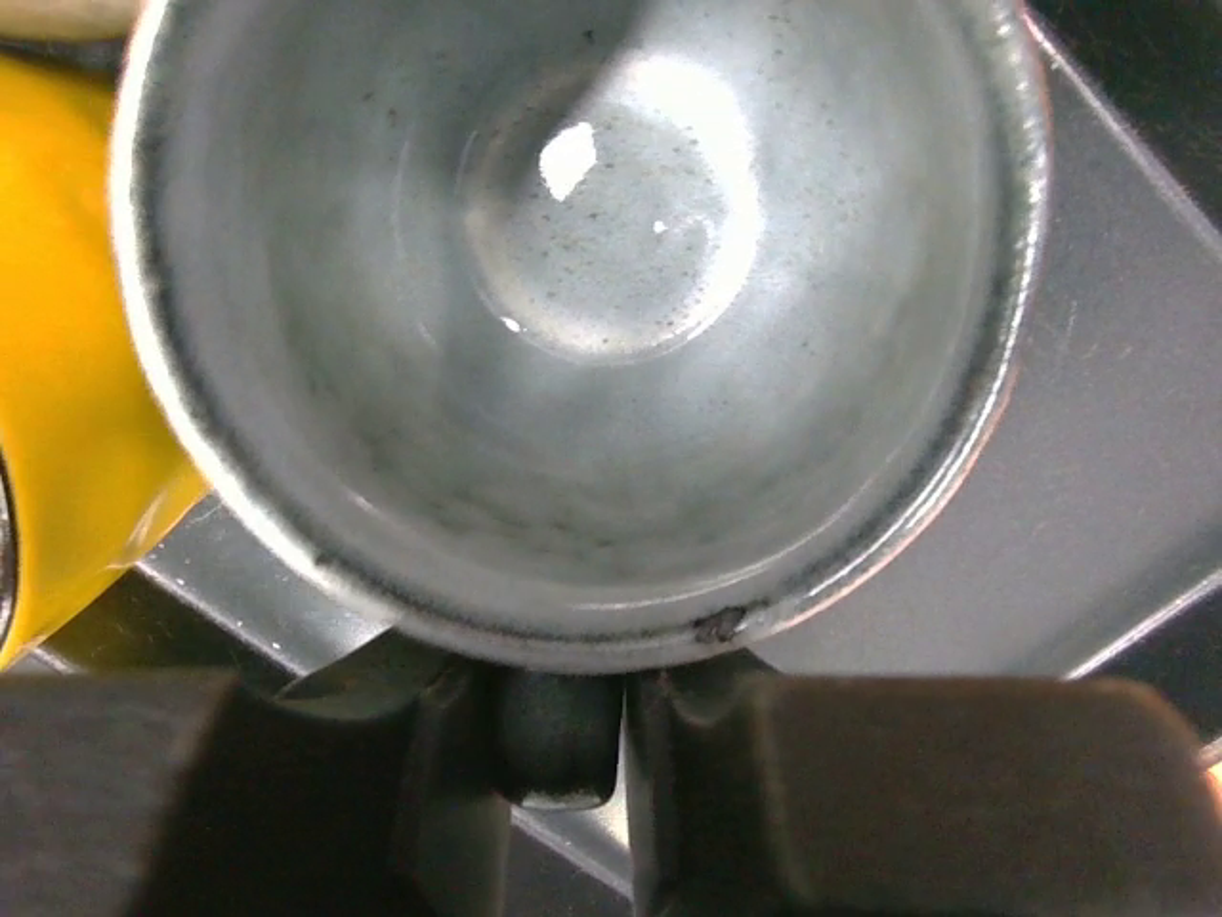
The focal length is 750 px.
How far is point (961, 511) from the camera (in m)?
0.165
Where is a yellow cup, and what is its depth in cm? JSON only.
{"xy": [96, 472], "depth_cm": 8.8}
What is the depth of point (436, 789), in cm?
7.4
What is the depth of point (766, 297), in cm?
11.3
